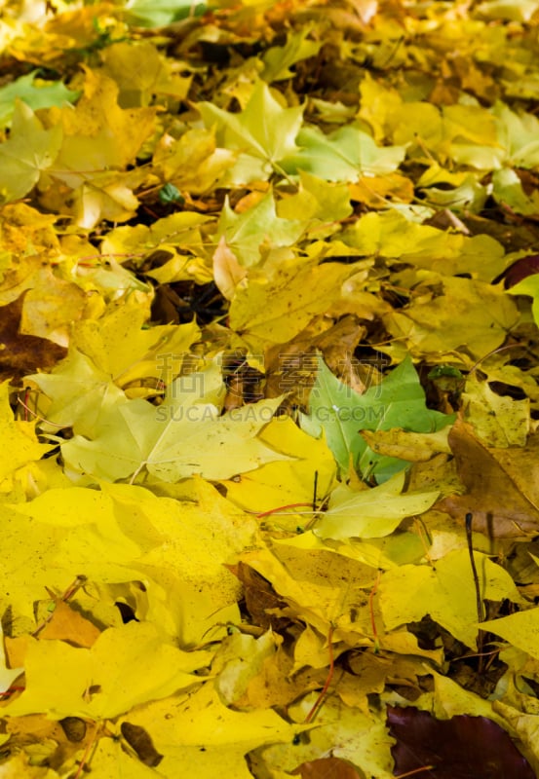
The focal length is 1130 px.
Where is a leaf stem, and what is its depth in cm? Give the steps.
Pixel: (327, 682)
Opposite edges: (311, 722), (332, 625)
Apparent span = √((332 − 311)² + (722 − 625)²) = 99 px
Physical span ≈ 5.3 cm
Depth = focal length × physical span / apparent span = 1130 × 5.3 / 99 = 60.5 cm
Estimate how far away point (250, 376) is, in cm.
76.5
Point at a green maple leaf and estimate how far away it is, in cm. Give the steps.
Pixel: (368, 417)
Opposite edges: (302, 425), (452, 415)
Apparent span = √((452 − 302)² + (425 − 415)²) = 150 px
Physical span ≈ 9.4 cm
Depth = focal length × physical span / apparent span = 1130 × 9.4 / 150 = 70.8 cm
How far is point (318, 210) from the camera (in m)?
0.910
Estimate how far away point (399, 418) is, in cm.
71.5
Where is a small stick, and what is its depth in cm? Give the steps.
Pixel: (477, 583)
Opposite edges: (469, 511), (481, 671)
Apparent span = √((481 − 469)² + (671 − 511)²) = 160 px
Physical span ≈ 9.1 cm
Depth = focal length × physical span / apparent span = 1130 × 9.1 / 160 = 64.3 cm
